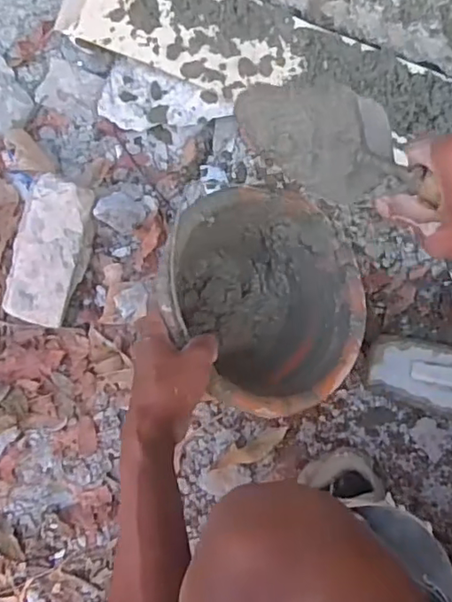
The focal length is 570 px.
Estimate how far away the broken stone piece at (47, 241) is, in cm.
80.4
